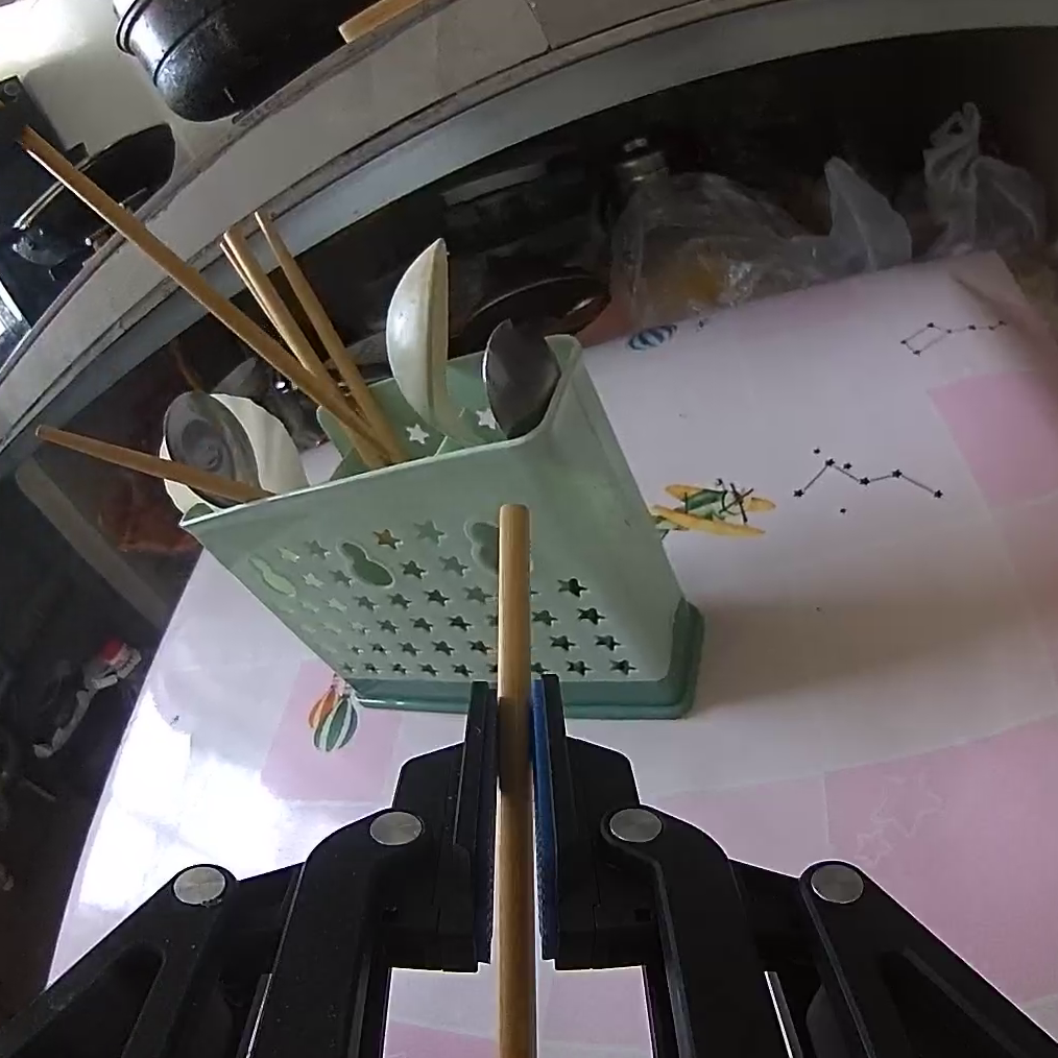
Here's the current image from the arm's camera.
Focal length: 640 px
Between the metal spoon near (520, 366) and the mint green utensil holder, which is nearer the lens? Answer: the metal spoon
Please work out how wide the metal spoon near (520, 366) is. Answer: 0.8 inches
